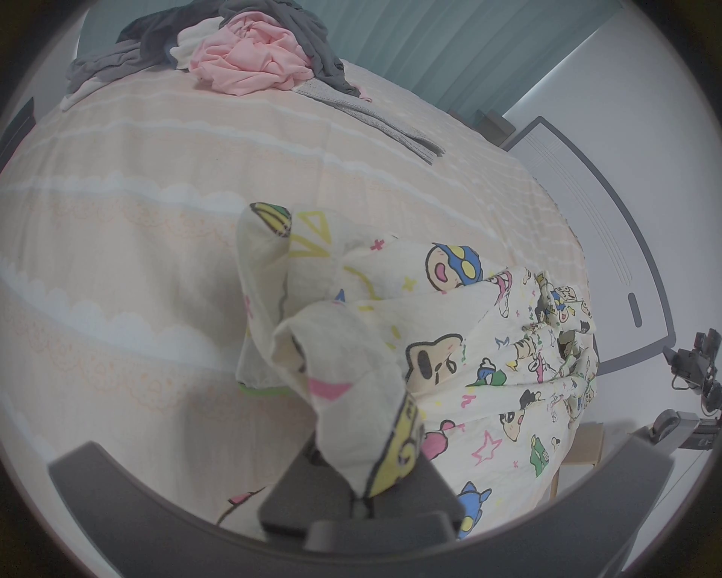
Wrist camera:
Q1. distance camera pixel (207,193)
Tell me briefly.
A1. From the lens, pixel (207,193) is about 8.5 centimetres away.

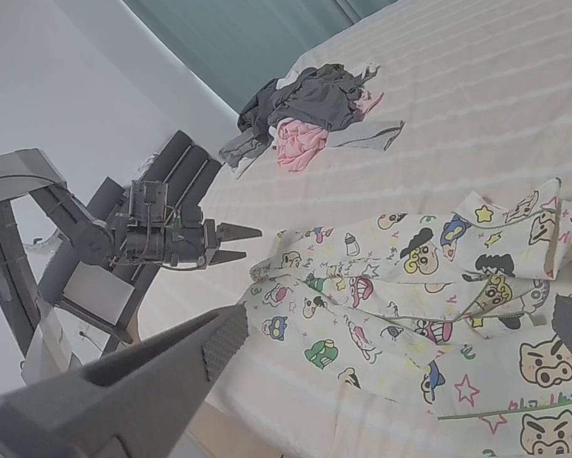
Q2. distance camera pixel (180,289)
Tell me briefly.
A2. From the lens, pixel (180,289) is about 96.9 centimetres away.

